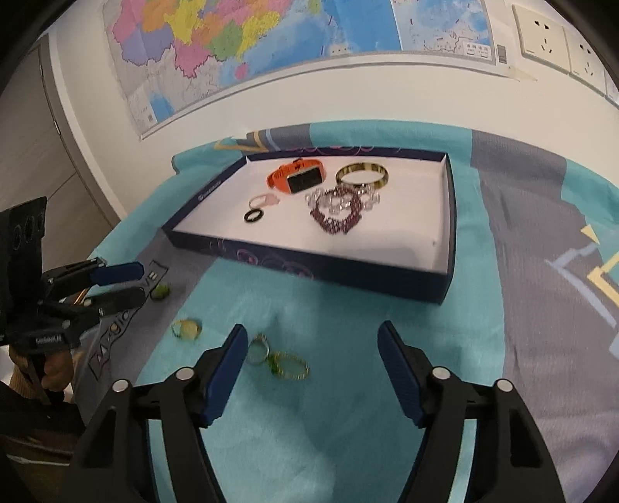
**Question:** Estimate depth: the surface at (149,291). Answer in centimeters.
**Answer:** Estimated at 21.8 centimeters.

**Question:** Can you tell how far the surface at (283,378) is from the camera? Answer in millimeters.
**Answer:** That's 133 millimeters.

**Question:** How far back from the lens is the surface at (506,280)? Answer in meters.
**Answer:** I'd say 0.133 meters.

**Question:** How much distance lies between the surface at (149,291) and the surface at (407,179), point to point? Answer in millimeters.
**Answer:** About 317 millimeters, straight-line.

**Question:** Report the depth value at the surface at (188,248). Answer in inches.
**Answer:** That's 9.7 inches.

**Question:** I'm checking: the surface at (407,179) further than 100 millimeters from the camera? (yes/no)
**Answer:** yes

